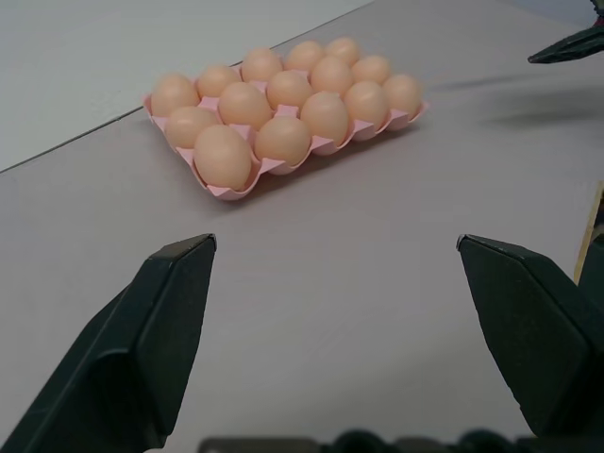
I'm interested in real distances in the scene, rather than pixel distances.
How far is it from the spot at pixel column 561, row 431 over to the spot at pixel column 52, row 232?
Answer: 10.9 in.
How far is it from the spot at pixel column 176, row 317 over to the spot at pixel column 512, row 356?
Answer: 2.7 in.
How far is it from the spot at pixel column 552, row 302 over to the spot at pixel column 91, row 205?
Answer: 10.9 in.
